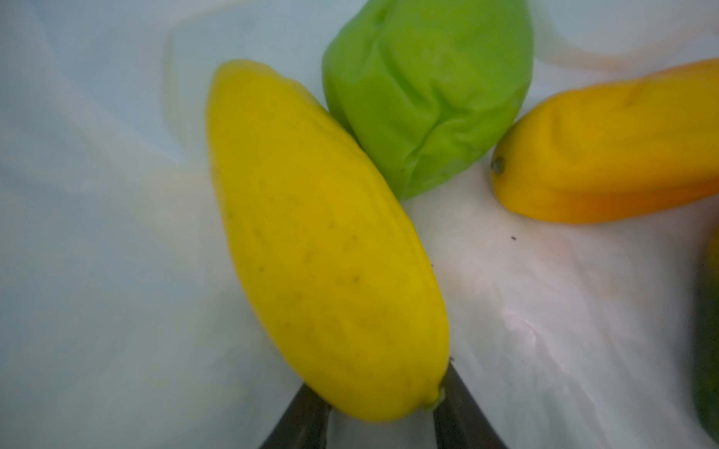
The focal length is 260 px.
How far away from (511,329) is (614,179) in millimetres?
62

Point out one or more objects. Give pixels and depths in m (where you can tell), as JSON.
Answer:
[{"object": "green fruit", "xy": [427, 91], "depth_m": 0.066}, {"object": "long yellow fruit", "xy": [318, 243]}]

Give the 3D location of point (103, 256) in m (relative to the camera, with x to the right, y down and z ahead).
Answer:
(-0.114, 0.013, 0.127)

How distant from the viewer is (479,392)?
9.5 cm

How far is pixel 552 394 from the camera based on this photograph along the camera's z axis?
0.091 meters

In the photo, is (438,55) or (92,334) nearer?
(438,55)

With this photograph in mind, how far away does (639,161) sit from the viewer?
0.073m

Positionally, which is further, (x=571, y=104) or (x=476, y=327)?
(x=476, y=327)

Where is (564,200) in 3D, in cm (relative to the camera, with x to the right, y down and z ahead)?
(7.7, -0.8, 9.1)

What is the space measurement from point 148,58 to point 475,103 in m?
0.207

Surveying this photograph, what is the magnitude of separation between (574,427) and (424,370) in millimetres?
68

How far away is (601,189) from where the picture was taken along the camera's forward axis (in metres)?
0.081

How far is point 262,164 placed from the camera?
0.070 m

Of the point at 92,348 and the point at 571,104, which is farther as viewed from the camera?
the point at 92,348

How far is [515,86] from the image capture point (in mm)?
71

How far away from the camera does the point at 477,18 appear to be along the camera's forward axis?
0.217 feet

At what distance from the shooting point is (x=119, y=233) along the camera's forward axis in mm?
130

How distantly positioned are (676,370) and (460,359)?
0.269ft
